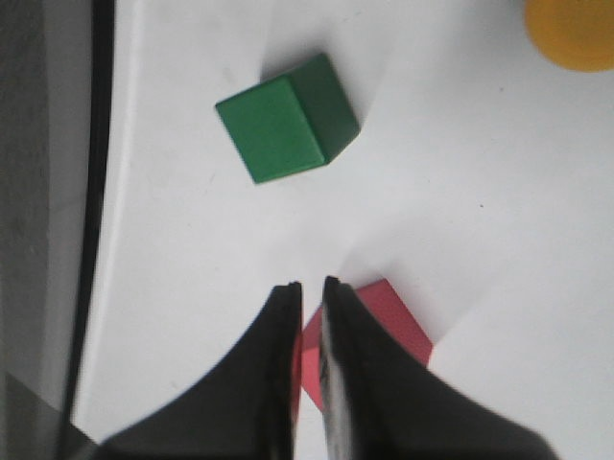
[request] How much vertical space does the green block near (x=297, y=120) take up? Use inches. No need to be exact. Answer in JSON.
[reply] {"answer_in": 2}
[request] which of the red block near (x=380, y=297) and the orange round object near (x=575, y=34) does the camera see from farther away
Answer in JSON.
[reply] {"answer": "red block"}
